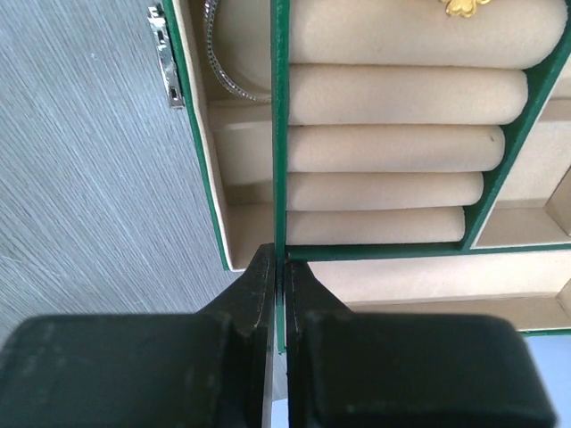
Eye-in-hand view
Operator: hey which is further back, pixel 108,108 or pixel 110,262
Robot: Pixel 110,262
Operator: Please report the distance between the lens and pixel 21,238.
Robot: 9.0 inches
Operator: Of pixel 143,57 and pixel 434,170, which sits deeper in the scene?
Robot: Pixel 143,57
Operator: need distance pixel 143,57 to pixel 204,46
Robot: 1.3 inches
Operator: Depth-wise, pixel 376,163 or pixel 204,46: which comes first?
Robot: Pixel 376,163
